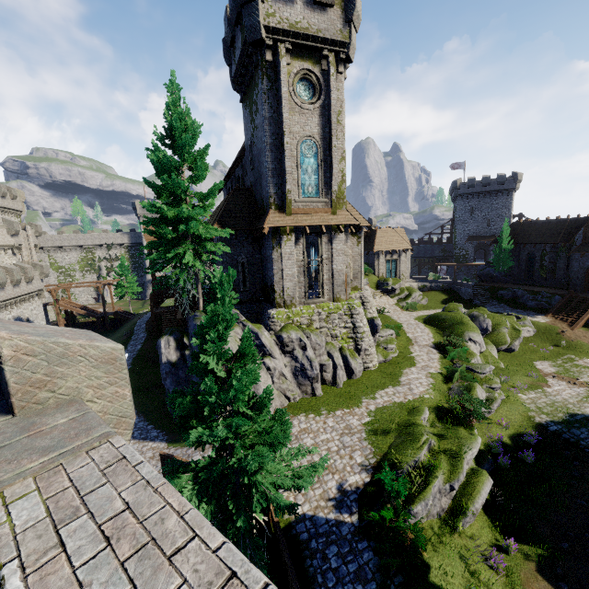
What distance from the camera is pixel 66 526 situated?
200 cm

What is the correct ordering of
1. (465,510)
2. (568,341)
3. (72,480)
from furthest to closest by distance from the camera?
(568,341), (465,510), (72,480)

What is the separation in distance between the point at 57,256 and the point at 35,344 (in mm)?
81059

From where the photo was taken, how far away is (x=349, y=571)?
33.2 feet

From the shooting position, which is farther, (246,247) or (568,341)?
(568,341)

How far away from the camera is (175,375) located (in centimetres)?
2281

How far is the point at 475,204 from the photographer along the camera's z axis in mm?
60594

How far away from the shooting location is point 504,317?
1246 inches

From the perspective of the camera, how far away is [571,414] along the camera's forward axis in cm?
1898

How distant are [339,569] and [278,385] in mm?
9412

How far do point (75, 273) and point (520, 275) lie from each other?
289ft

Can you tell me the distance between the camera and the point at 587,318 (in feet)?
102

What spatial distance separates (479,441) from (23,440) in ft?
55.3

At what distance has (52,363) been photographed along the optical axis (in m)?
3.58

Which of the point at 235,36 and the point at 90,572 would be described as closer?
the point at 90,572

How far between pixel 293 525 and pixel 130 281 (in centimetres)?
5376

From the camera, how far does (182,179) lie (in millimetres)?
16531

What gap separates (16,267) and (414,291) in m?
47.0

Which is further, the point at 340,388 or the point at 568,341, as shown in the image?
the point at 568,341

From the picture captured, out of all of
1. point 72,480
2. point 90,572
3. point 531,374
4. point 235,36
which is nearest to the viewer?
point 90,572

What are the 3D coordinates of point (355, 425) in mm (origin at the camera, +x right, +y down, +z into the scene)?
(3302, 7076, 15891)

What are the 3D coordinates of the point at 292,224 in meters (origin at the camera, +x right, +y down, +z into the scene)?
(-0.15, -4.67, 19.53)

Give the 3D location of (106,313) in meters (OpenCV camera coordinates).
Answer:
(-29.94, 3.00, 46.84)
